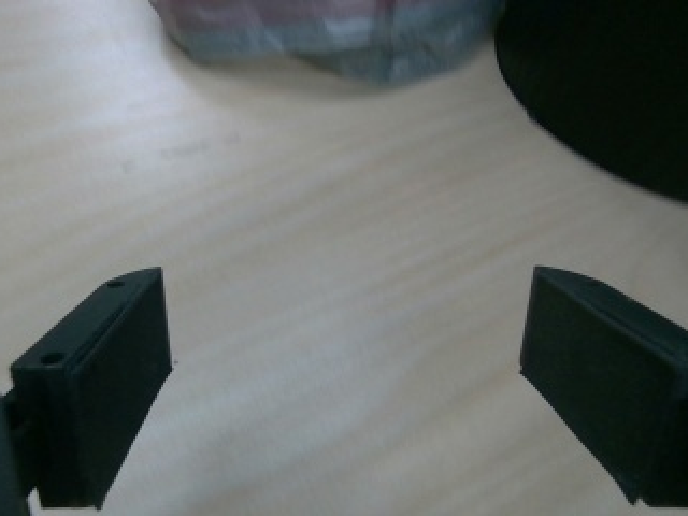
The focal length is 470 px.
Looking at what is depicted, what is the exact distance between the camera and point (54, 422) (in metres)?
0.060

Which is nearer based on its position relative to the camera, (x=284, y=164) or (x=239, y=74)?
(x=284, y=164)

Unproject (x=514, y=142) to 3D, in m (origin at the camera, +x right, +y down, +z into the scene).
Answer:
(0.083, -0.056, 0.234)

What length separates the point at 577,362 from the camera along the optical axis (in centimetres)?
8.3

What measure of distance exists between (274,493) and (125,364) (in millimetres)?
88

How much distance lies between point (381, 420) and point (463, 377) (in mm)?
34

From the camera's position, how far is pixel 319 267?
185 millimetres

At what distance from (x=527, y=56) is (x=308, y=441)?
20.7 centimetres

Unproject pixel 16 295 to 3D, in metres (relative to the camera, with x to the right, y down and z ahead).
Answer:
(-0.121, 0.014, 0.163)

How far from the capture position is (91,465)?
0.211 feet

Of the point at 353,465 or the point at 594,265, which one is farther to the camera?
the point at 594,265

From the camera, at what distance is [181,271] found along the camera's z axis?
0.579 ft

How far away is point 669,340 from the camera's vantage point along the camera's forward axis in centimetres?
7.0

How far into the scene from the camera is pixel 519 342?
0.178m

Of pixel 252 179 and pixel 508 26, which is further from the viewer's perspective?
pixel 508 26

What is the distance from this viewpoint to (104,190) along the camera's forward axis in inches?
7.55

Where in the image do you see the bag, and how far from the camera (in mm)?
(336, 35), 229 mm

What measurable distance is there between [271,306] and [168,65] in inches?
5.93
